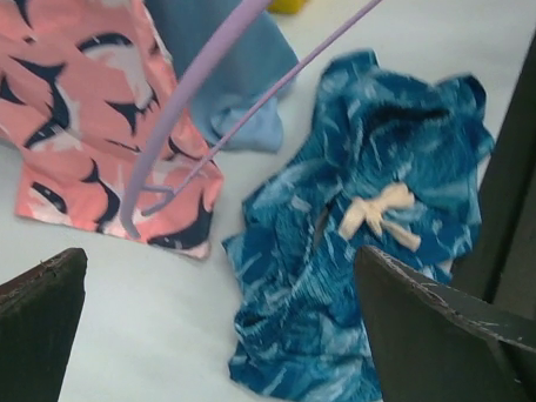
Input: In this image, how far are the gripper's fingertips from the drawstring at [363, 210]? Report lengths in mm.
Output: 313 mm
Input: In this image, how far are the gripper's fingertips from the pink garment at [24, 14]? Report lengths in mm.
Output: 408 mm
